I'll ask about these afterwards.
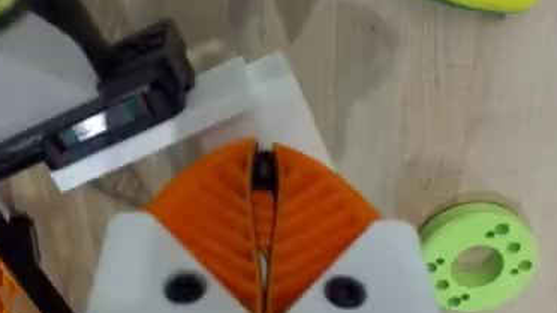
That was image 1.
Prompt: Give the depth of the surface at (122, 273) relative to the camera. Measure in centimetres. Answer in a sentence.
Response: The surface at (122, 273) appears at a camera distance of 14.0 cm.

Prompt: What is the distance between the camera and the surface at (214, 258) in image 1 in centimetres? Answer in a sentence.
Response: The surface at (214, 258) in image 1 is at a depth of 15.3 cm.

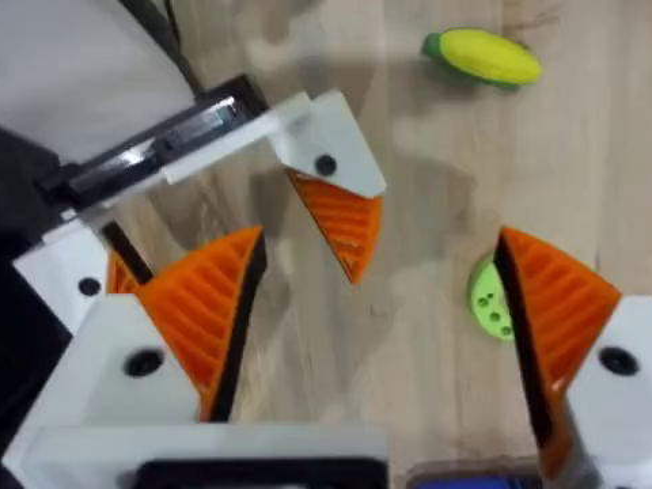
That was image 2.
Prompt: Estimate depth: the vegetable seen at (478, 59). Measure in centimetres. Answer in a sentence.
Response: In this image, the depth of the vegetable seen at (478, 59) is roughly 35.3 cm.

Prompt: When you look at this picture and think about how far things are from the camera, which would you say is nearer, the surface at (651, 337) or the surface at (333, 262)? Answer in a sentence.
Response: Depth-wise, of the surface at (651, 337) and the surface at (333, 262), the nearer is the surface at (651, 337).

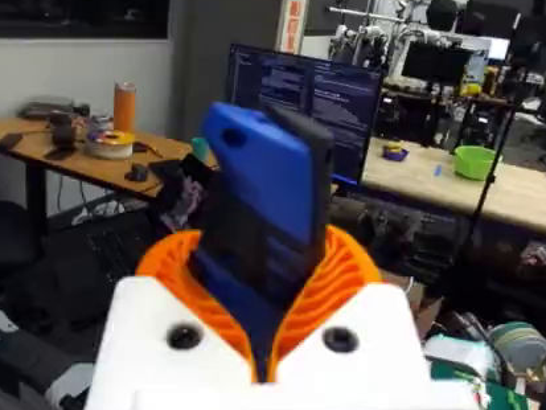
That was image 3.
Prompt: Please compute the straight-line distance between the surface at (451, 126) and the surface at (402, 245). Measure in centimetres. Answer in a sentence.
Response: The distance from the surface at (451, 126) to the surface at (402, 245) is 286.3 cm.

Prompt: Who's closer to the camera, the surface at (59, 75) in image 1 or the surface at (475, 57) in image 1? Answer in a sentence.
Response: The nearer to the camera, of the surface at (59, 75) in image 1 and the surface at (475, 57) in image 1, is the surface at (59, 75) in image 1.

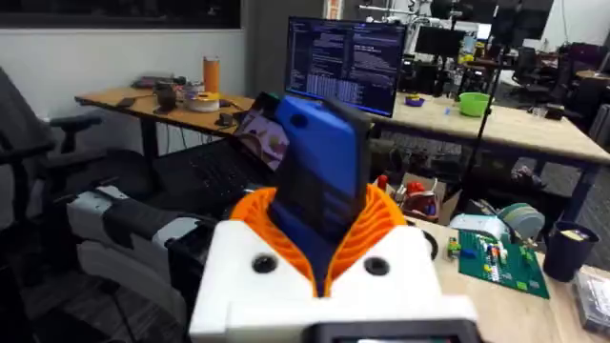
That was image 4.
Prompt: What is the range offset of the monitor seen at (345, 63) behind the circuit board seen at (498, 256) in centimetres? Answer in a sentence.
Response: The front-to-back separation from the circuit board seen at (498, 256) back to the monitor seen at (345, 63) is 73.6 cm.

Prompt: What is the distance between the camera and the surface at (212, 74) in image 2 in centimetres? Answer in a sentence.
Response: The range from the camera to the surface at (212, 74) in image 2 is 39.1 cm.

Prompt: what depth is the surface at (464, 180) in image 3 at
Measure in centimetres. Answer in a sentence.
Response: The distance from the camera to the surface at (464, 180) in image 3 is 232.1 cm.

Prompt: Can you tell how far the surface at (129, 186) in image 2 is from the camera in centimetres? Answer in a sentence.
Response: The surface at (129, 186) in image 2 lies at roughly 23.6 cm from the camera.

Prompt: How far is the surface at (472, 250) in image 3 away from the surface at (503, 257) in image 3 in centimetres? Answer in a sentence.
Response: The distance separating the surface at (472, 250) in image 3 and the surface at (503, 257) in image 3 is roughly 14.8 cm.

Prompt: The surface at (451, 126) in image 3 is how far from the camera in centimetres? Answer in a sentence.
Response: The surface at (451, 126) in image 3 is at a depth of 509.2 cm.

